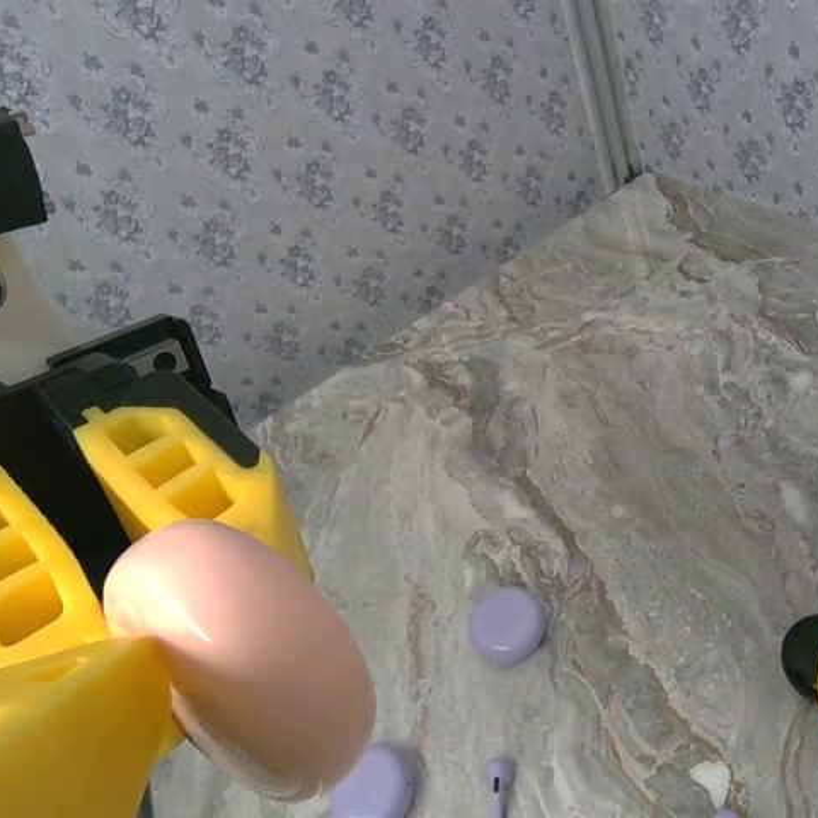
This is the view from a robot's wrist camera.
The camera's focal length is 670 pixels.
**Question:** If the image were cropped to keep only x < width / 2, would the black disc be cut out?
**Answer:** yes

**Question:** Is the strip of image to the left of the black disc narrower than the strip to its right?
**Answer:** no

**Question:** If the robot collected items in top-down order as shown in the photo, which of the black disc or the lavender earbud at (498, 774) would be collected earlier?
**Answer:** the black disc

